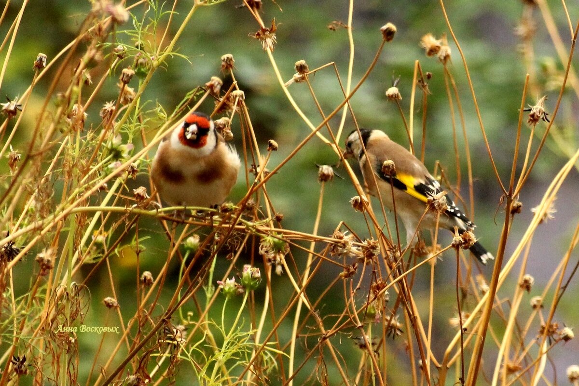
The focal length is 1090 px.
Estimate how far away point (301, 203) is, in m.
1.055
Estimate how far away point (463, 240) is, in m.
0.585
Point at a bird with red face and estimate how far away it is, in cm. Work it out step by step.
Position in the image: (195, 165)
Endpoints: (189, 205), (202, 113)
Apparent size = √((202 - 189)² + (205 - 113)²) = 93 px
Physical size ≈ 6.2 cm
Depth = focal length × physical size / apparent size = 1090 × 6.2 / 93 = 72.7 cm
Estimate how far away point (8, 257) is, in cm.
55.8
